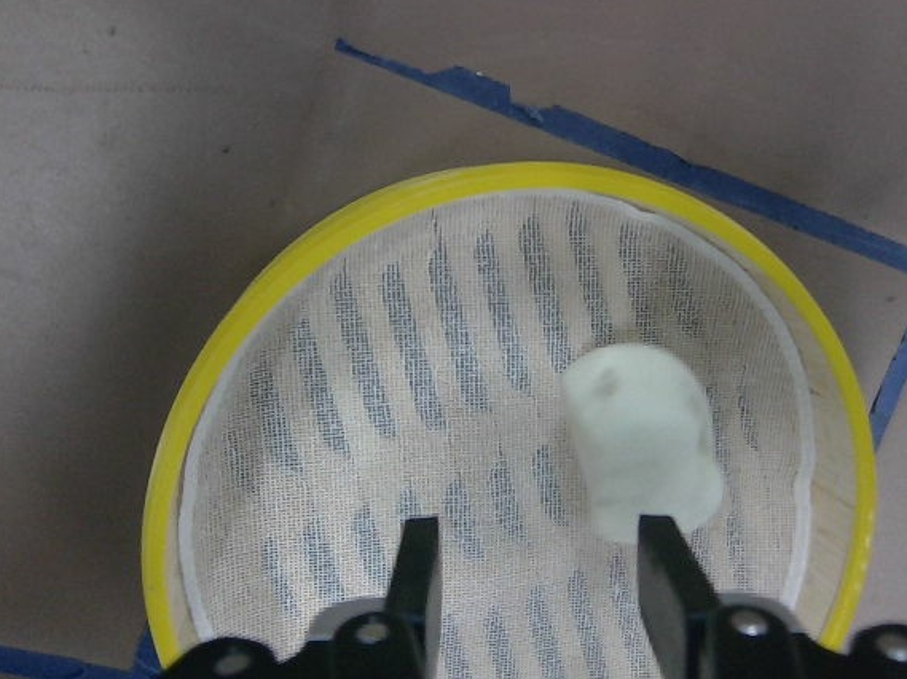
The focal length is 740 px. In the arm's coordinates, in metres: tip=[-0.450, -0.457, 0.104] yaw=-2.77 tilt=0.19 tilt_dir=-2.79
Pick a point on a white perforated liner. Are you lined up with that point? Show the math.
White perforated liner: pixel (389, 396)
Where the gripper would land: (467, 437)
Error right in the image: about -0.026 m
Error up in the image: about 0.016 m
Image right, in the arm's axes = (cos(yaw), sin(yaw)) = (cos(-2.77), sin(-2.77)) = (-0.932, -0.363)
Image up, in the arm's axes = (-sin(yaw), cos(yaw)) = (0.363, -0.932)
Move = error right * image right + error up * image up = -0.026 * (-0.932, -0.363) + 0.016 * (0.363, -0.932) = (0.030, -0.005) m
Goal = tip + move = (-0.450, -0.457) + (0.030, -0.005) = (-0.420, -0.462) m
Distance to move = sqrt(0.030^2 + (-0.005)^2) = 0.030 m
Lined up (within 0.02 m)? 0.030 >= 0.02, so no
